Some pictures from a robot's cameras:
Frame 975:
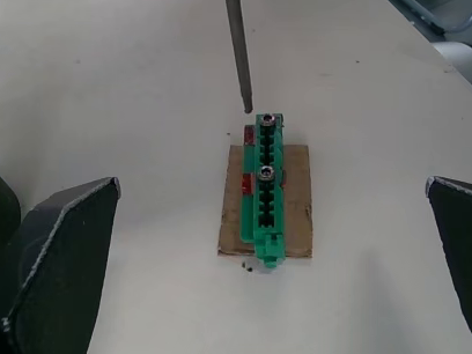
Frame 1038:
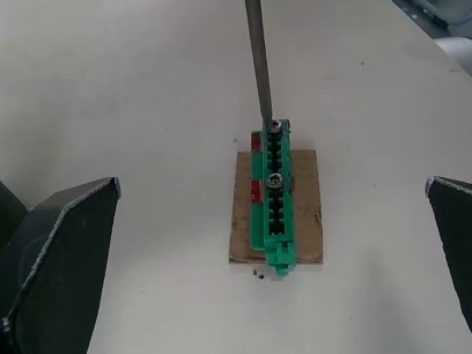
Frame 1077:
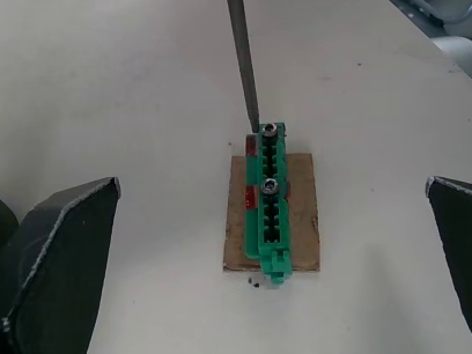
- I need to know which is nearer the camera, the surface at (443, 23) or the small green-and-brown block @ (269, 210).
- the small green-and-brown block @ (269, 210)
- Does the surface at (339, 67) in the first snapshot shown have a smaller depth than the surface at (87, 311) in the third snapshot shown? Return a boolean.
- false
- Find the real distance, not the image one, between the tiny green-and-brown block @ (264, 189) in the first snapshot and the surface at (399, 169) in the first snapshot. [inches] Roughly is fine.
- about 2 inches
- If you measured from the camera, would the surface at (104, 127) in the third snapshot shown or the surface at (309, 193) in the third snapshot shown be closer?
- the surface at (309, 193) in the third snapshot shown
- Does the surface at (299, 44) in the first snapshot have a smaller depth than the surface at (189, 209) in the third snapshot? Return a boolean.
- false
